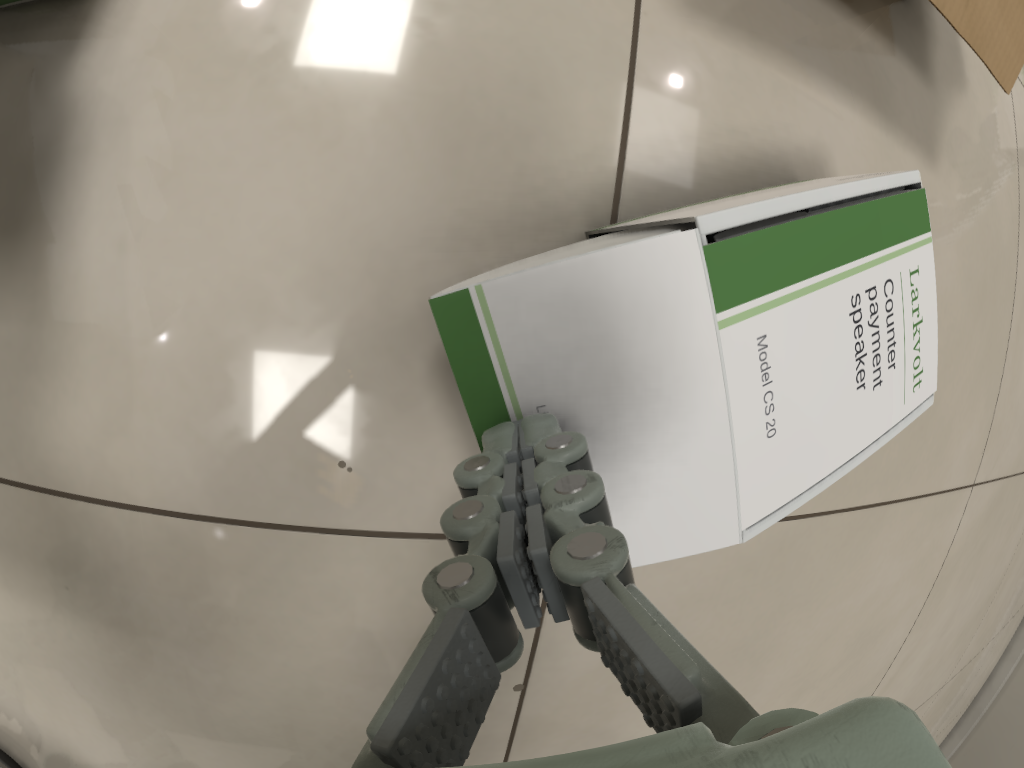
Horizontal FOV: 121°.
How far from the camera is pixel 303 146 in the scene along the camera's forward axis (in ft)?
0.573

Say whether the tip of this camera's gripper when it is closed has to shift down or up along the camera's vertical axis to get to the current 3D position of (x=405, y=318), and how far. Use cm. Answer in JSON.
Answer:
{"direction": "up", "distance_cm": 5.5}

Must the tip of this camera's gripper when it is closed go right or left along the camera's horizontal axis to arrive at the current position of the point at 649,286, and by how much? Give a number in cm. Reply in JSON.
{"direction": "right", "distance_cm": 3.6}

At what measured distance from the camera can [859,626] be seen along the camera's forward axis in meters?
0.390

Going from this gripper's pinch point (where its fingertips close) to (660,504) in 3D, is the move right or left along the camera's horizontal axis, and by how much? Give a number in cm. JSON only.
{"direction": "right", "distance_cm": 4.9}

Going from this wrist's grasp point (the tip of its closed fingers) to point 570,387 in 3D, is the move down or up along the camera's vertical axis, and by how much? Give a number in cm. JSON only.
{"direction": "up", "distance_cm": 2.6}

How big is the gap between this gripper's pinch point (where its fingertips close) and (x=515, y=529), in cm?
4.5

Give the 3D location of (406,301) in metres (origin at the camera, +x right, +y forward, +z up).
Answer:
(-0.045, 0.202, 0.035)

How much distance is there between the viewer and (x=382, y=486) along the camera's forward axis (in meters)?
0.218

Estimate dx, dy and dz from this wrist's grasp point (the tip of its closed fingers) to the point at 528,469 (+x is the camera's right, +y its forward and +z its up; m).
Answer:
(-0.001, -0.022, 0.005)

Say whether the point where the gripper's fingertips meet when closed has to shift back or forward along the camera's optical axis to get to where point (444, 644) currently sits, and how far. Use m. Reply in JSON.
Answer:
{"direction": "back", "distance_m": 0.074}

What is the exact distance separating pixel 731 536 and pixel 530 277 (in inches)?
4.81

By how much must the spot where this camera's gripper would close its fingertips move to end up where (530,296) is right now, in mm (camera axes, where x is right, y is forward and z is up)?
(1, -1, 54)

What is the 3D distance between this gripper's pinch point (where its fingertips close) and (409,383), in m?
0.085

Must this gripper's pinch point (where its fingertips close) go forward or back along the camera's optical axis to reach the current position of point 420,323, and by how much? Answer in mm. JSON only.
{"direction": "forward", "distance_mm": 58}

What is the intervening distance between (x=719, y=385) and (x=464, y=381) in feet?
0.275

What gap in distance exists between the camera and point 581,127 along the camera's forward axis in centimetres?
20.3

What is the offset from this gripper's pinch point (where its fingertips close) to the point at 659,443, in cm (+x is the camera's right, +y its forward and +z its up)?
(4.5, 1.0, 0.7)

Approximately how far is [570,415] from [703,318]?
0.175ft

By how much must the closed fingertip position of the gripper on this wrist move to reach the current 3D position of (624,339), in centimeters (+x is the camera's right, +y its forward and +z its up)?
(3.0, 0.0, 4.1)
